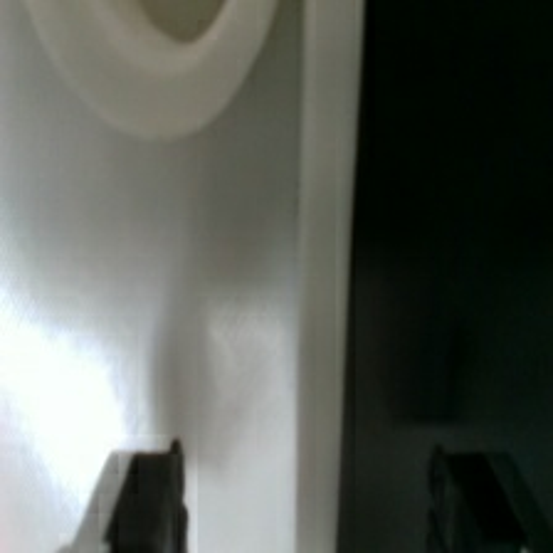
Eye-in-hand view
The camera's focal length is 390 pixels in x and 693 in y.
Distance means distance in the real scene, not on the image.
| the spot at pixel [369, 285]–the spot at pixel [255, 166] distance | 3.2 cm. |
| Euclidean distance the spot at pixel [154, 38] to the spot at pixel [438, 174] | 6.5 cm. |
| distance camera to the spot at pixel [361, 332] | 9.8 cm. |
| depth of the spot at pixel [262, 361] | 10.0 cm. |
| the spot at pixel [154, 38] z-depth | 8.3 cm. |
| range to the spot at pixel [255, 166] | 8.9 cm. |
| the spot at pixel [423, 312] depth from viewpoint | 9.7 cm. |
